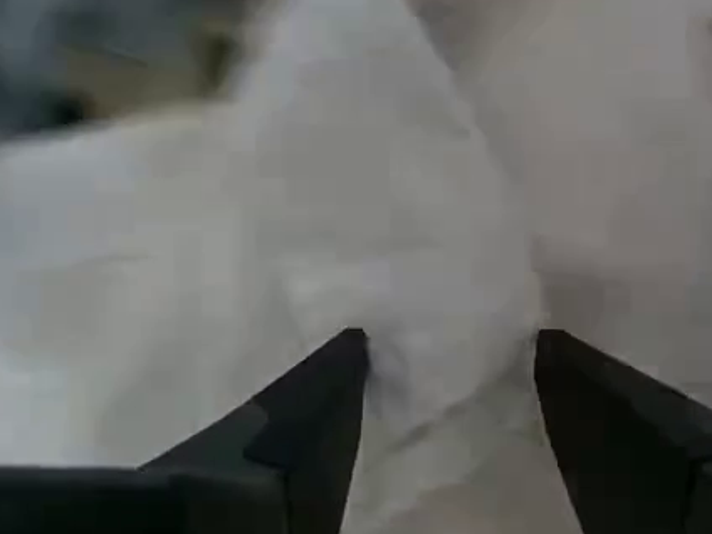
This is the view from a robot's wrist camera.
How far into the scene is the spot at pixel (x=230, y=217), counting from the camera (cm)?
roughly 13.2 centimetres
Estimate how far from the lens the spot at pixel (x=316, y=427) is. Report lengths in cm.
roughly 6.9 centimetres
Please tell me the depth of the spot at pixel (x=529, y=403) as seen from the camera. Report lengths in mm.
roughly 111 millimetres
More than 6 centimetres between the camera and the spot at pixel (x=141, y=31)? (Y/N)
Y
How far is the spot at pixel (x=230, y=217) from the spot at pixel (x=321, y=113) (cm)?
roughly 3.3 centimetres
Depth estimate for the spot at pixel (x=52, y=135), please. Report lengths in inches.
roughly 5.7 inches
